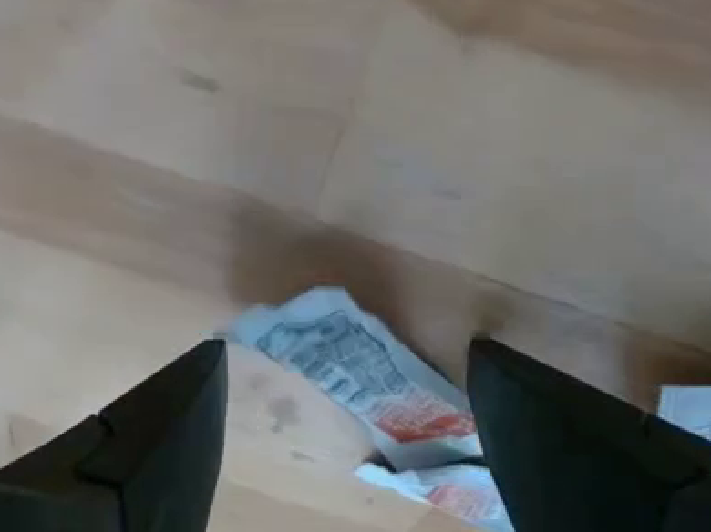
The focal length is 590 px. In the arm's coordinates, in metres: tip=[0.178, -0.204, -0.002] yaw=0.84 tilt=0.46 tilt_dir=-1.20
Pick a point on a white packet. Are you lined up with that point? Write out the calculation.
White packet: pixel (345, 368)
Going straight down, the gripper lands at: (348, 347)
Gap right in the picture ≈ 0.000 m
Gap up in the picture ≈ -0.006 m
Picture right, in the arm's axes = (cos(yaw), sin(yaw)) = (cos(0.84), sin(0.84)) = (0.667, 0.745)
Picture up, in the arm's axes = (-sin(yaw), cos(yaw)) = (-0.745, 0.667)
Move = gap right * picture right + gap up * picture up = 0.000 * (0.667, 0.745) + (-0.006) * (-0.745, 0.667) = (0.004, -0.004) m
Target = tip + move = (0.178, -0.204) + (0.004, -0.004) = (0.182, -0.208) m
Length of the move = sqrt(0.004^2 + (-0.004)^2) = 0.006 m
Lined up (within 0.02 m)? 0.006 < 0.02, so yes
